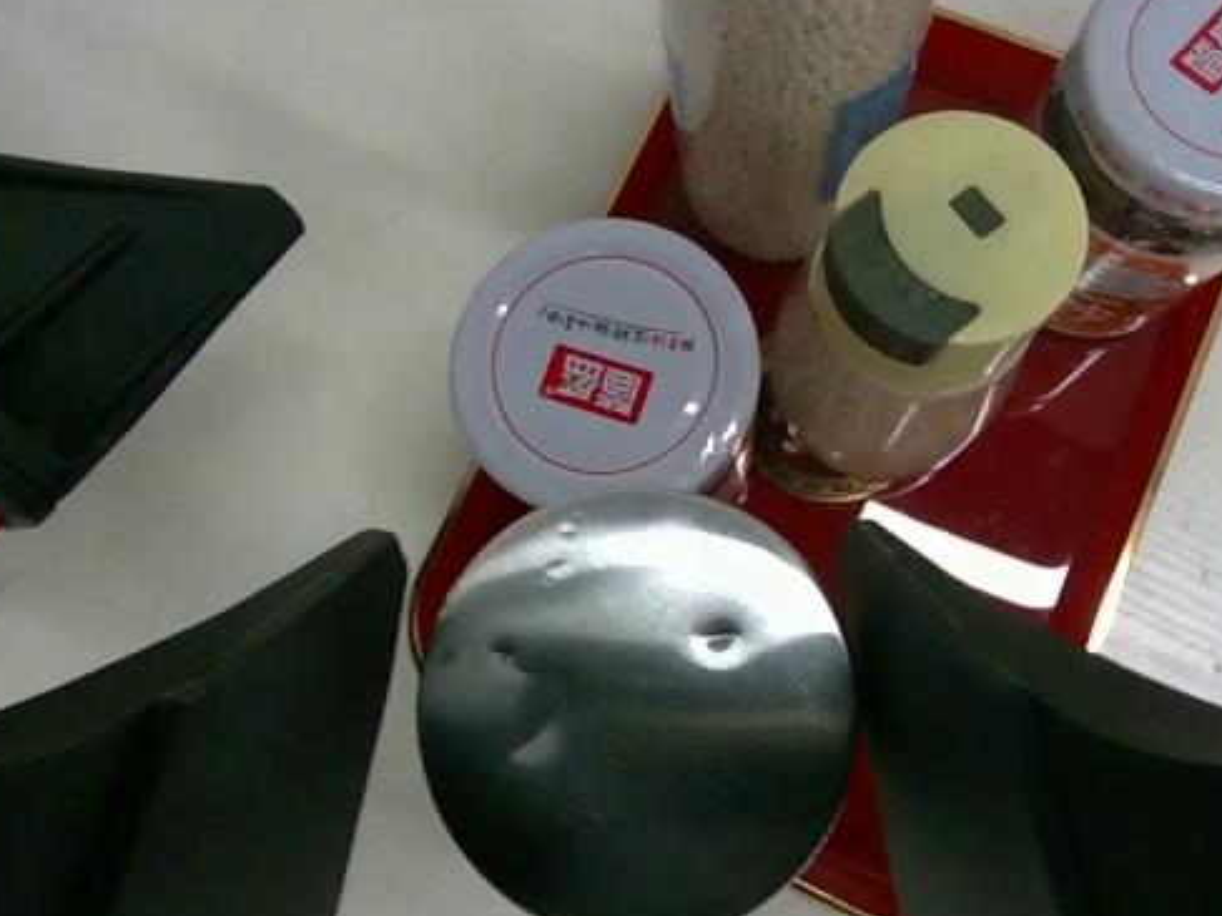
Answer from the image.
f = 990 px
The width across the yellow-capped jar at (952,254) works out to 41 mm.
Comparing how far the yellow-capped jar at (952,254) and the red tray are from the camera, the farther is the red tray.
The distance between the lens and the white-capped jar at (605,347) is 192 mm.
